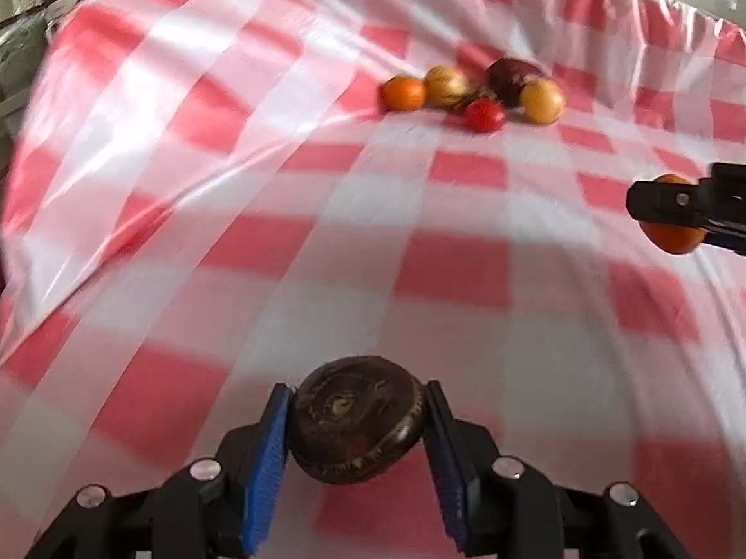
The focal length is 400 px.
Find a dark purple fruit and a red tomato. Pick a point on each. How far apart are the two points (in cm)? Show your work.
Dark purple fruit: at (358, 412), depth: about 10.0 cm
Red tomato: at (483, 116), depth: about 30.1 cm
Gap in the image plane: about 21.3 cm
Depth gap = 30.1 - 10.0 = 20.1 cm
Distance = sqrt(gap in the image plane^2 + depth gap^2) = sqrt(21.3^2 + 20.1^2) = 29.3 cm
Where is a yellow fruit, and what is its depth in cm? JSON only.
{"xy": [544, 104], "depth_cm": 30.9}
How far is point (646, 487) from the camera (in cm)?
10.7
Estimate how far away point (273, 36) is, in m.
0.28
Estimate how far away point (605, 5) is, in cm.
27.0
